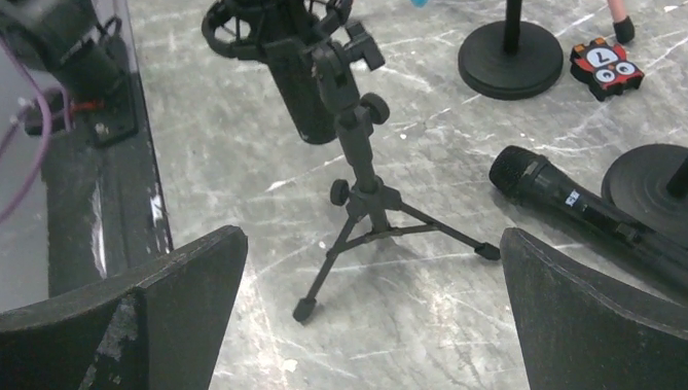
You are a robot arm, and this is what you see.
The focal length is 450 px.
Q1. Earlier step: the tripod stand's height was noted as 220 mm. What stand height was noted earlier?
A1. The noted stand height was 220 mm.

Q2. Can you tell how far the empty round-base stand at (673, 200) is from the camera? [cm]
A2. It's roughly 35.0 centimeters from the lens.

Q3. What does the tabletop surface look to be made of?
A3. It looks like grey marble or a marble-patterned material.

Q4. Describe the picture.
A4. A gripper's two dark fingers point over a grey veined surface holding a small tripod, a black handheld microphone, round-based stands and a small red and black object with a cartoon face.

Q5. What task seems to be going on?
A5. Handling microphones and their stands

